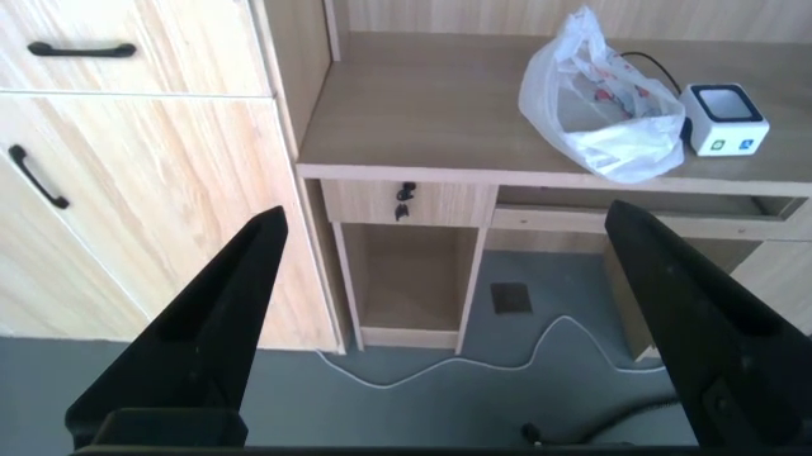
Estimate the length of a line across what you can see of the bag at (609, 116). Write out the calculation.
Actual size ≈ 28.6 cm
Opposite edges: (542, 48), (664, 172)
Size in pixels = sqrt((664 - 542)^2 + (172 - 48)^2) = 174 px
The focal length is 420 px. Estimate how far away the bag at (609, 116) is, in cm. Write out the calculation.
Depth = focal length * actual size / size in pixels = 420 * 28.6 / 174 = 69.0 cm
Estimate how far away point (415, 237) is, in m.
1.240
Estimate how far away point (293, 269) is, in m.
0.823
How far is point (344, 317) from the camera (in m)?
1.039
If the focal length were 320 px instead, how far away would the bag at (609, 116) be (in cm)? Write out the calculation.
Depth = focal length * actual size / size in pixels = 320 * 28.6 / 174 = 52.6 cm
